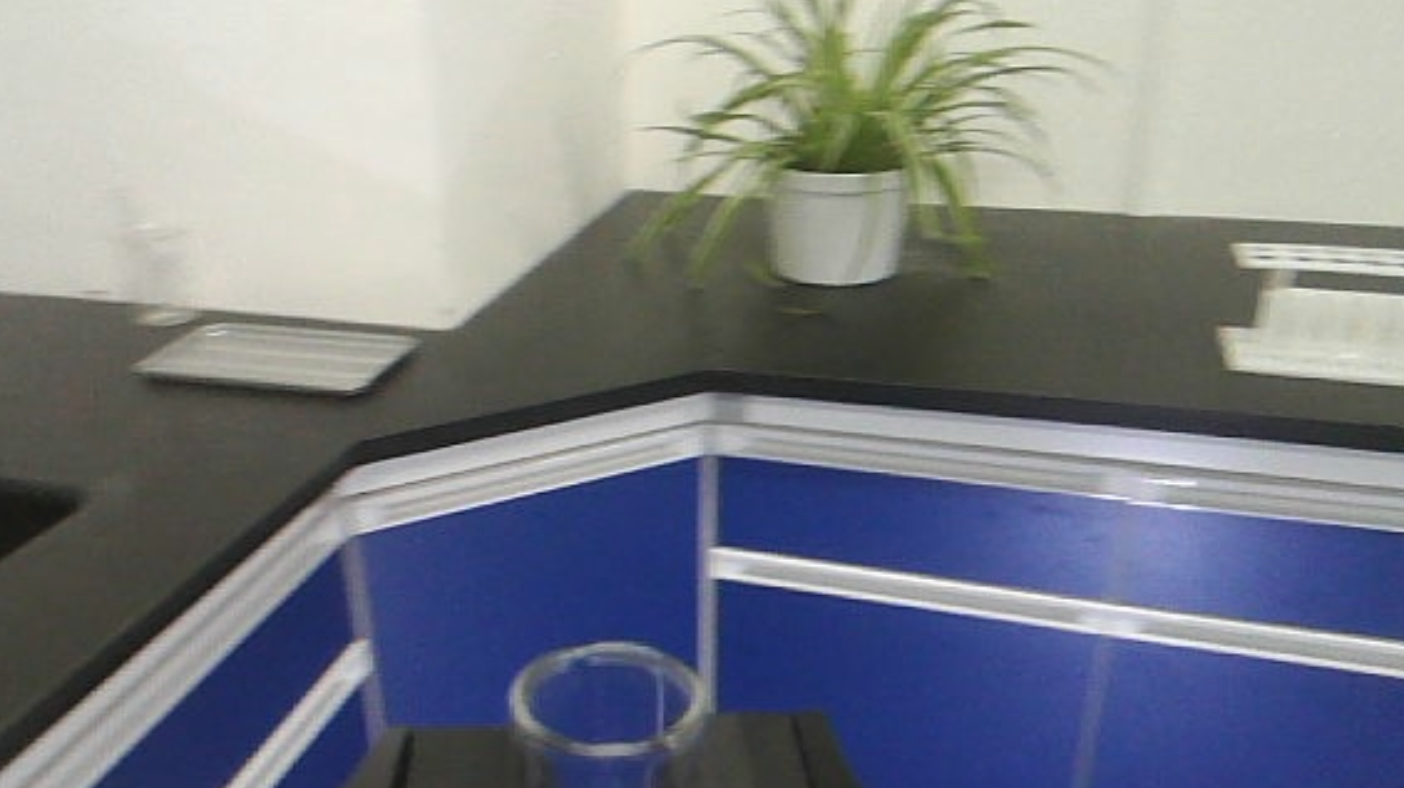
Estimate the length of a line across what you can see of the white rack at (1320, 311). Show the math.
True size: about 11.5 cm
Edge pixels: (1317, 376), (1324, 247)
Size in the image = sqrt((1324 - 1317)^2 + (376 - 247)^2) = 129 px
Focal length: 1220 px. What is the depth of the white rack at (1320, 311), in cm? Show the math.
Depth = focal length * true size / size in the image = 1220 * 11.5 / 129 = 108.8 cm
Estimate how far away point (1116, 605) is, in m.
1.167
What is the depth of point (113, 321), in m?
1.313
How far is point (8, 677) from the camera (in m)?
0.724
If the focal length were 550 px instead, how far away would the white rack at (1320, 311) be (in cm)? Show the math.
Depth = focal length * true size / size in the image = 550 * 11.5 / 129 = 49.0 cm
